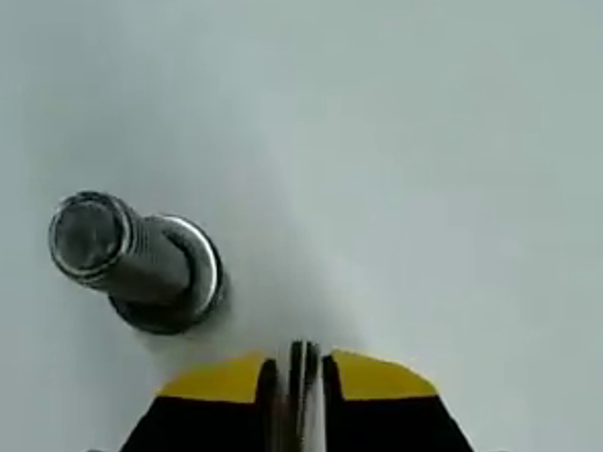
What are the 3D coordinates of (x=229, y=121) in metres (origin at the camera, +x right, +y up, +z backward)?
(-0.026, 0.038, -0.156)

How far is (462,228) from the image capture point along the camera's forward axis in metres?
0.15

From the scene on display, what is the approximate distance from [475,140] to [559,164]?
40 mm

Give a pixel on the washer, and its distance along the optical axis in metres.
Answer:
(201,273), 0.124 metres

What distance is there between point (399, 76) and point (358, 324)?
97mm

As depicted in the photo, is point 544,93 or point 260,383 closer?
point 260,383

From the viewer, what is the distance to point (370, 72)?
16.4 cm

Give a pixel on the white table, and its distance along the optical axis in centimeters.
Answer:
(452, 43), 16.9 centimeters

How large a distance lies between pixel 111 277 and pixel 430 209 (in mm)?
110

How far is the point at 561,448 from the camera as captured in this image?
12.6 centimetres

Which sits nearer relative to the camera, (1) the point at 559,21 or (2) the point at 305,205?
(2) the point at 305,205

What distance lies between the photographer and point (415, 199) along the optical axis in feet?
0.49

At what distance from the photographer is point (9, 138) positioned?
15.2cm

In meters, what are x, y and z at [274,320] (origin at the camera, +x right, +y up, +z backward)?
(-0.008, -0.031, -0.138)

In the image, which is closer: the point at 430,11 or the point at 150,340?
the point at 150,340

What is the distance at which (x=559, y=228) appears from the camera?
0.15m

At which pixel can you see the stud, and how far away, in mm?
(129, 256), 78 mm

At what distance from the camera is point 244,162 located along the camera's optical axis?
0.15 metres

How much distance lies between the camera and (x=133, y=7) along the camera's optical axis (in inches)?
6.74

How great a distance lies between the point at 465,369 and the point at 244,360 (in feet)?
0.25
